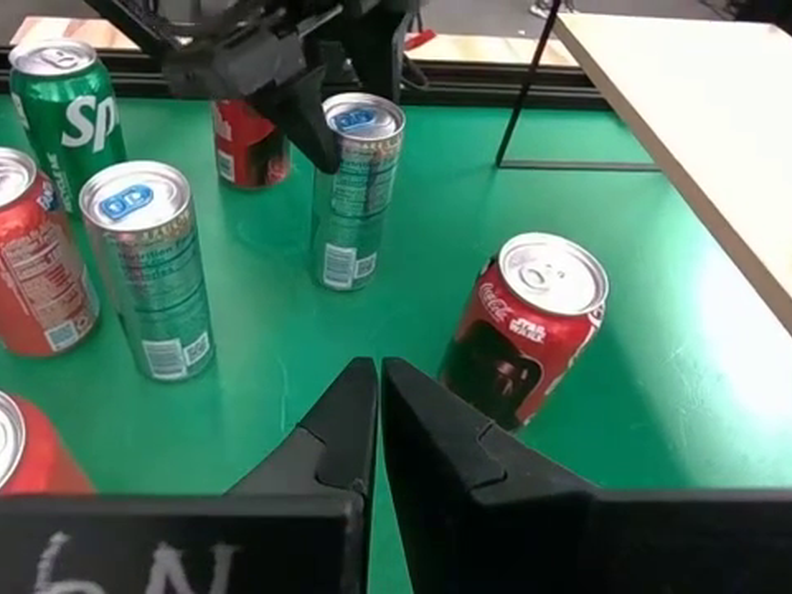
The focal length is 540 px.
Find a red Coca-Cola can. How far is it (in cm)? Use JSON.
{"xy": [532, 319], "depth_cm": 25.4}
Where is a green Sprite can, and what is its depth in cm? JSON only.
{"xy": [63, 96], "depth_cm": 35.4}
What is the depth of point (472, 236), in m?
0.459
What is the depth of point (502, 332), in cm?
26.6
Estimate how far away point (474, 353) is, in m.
0.291
